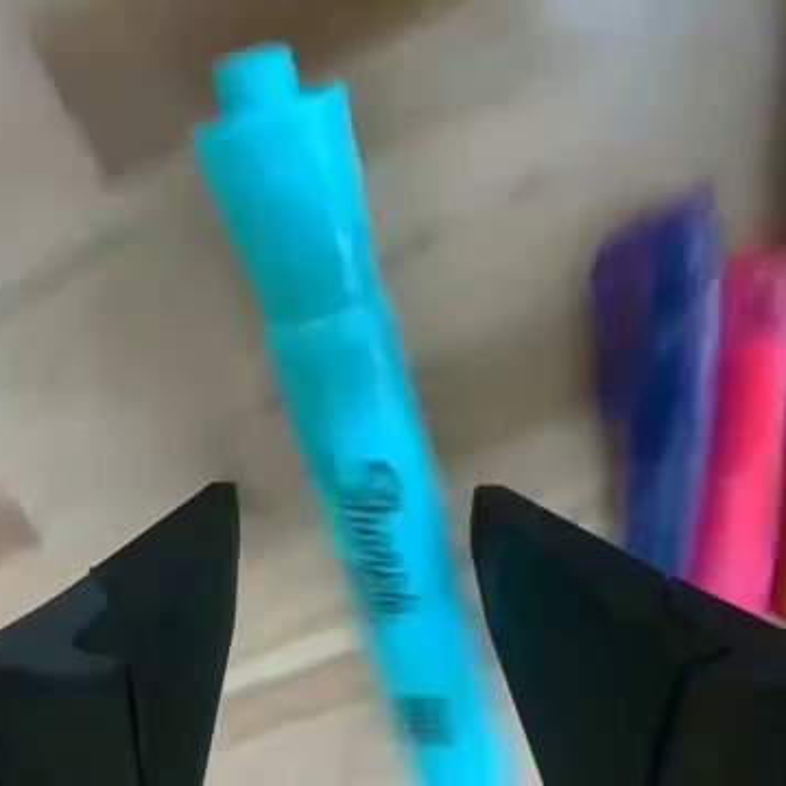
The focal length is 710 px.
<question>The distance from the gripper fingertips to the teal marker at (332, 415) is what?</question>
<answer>About 2.7 cm.</answer>
